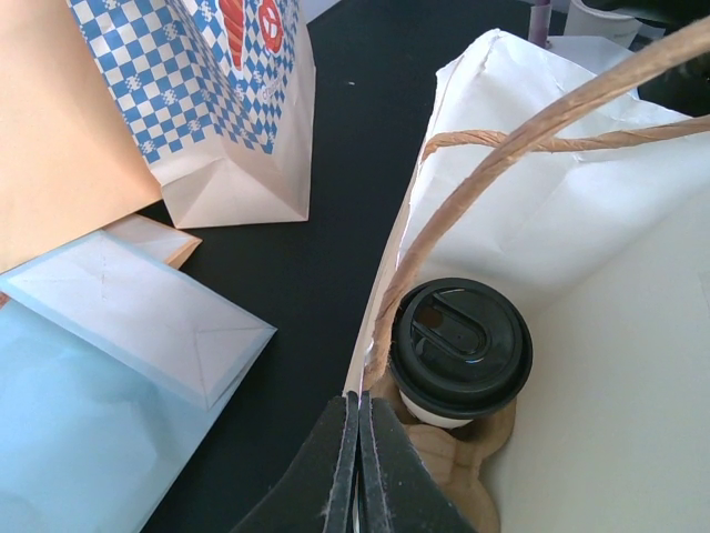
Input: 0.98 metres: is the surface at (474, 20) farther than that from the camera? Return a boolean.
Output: false
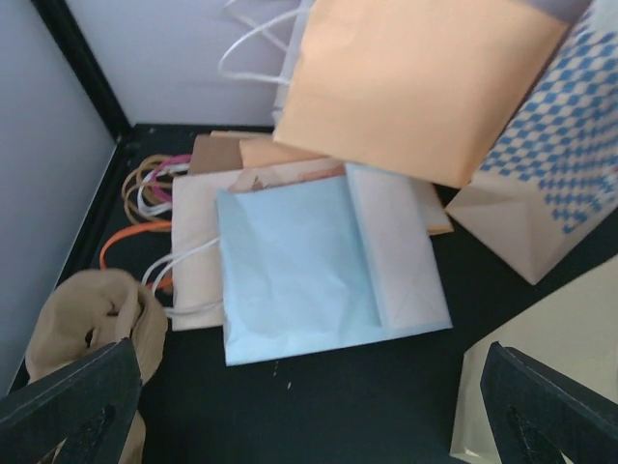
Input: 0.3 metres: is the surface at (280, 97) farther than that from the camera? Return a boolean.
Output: true
